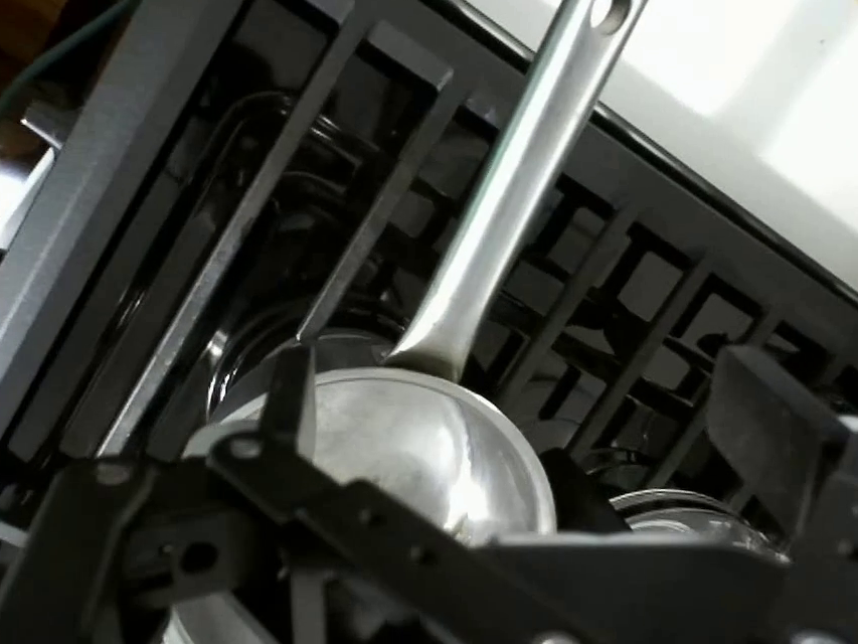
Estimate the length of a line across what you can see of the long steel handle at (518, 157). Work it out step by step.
Actual size ≈ 2.2 cm
Endpoints: (495, 146), (556, 176)
Apparent size = √((556 - 495)² + (176 - 146)²) = 68 px
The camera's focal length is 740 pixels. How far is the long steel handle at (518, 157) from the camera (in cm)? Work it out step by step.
Depth = focal length · actual size / apparent size = 740 · 2.2 / 68 = 23.9 cm
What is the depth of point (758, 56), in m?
0.386
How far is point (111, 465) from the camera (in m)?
0.106
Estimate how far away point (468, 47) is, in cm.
32.6
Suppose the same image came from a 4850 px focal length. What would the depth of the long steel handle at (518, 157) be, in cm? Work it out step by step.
Depth = focal length · actual size / apparent size = 4850 · 2.2 / 68 = 156.9 cm
